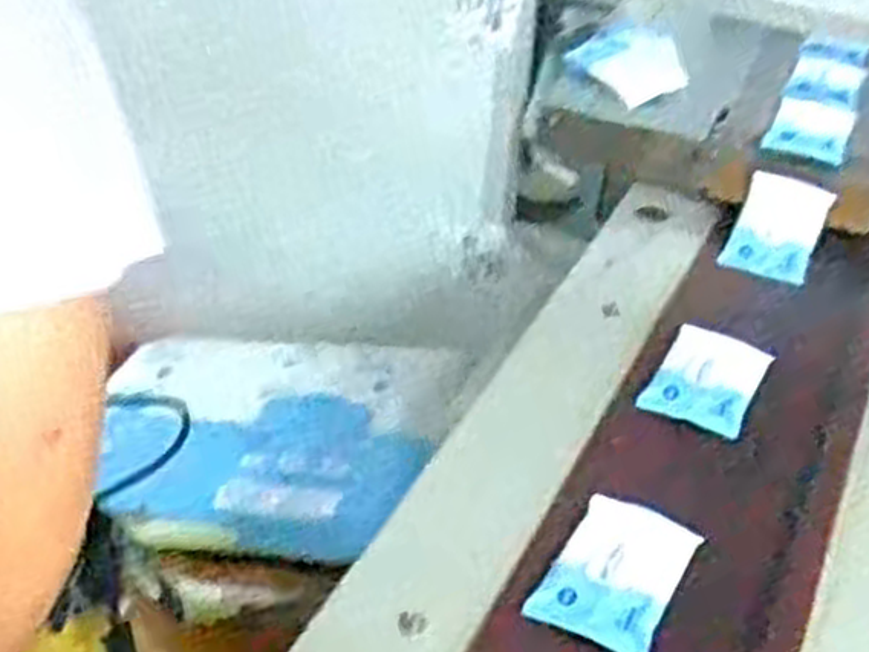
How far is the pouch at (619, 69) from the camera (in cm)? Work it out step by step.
Edge pixels: (575, 73), (669, 33)
Real span: about 12.4 cm
Span in the image = sqrt((669 - 575)^2 + (73 - 33)^2) = 102 px
Focal length: about 1190 px
Depth = focal length * real span / span in the image = 1190 * 12.4 / 102 = 144.7 cm
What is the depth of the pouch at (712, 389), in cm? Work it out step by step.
Edge pixels: (640, 392), (738, 437)
Real span: about 9.5 cm
Span in the image = sqrt((738 - 640)^2 + (437 - 392)^2) = 108 px
Depth = focal length * real span / span in the image = 1190 * 9.5 / 108 = 104.7 cm
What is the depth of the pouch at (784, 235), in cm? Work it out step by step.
Edge pixels: (795, 178), (757, 276)
Real span: about 11.6 cm
Span in the image = sqrt((795 - 757)^2 + (276 - 178)^2) = 105 px
Depth = focal length * real span / span in the image = 1190 * 11.6 / 105 = 131.5 cm
